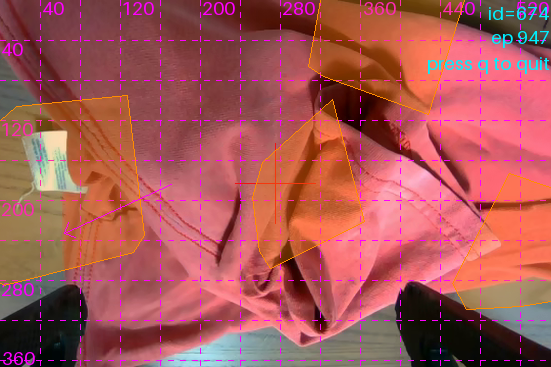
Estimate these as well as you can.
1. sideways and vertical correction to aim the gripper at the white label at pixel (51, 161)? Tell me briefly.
About 8.7 cm to the left and 1.5 cm up.
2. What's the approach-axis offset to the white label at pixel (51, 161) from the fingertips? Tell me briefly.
Close to 7.0 cm.
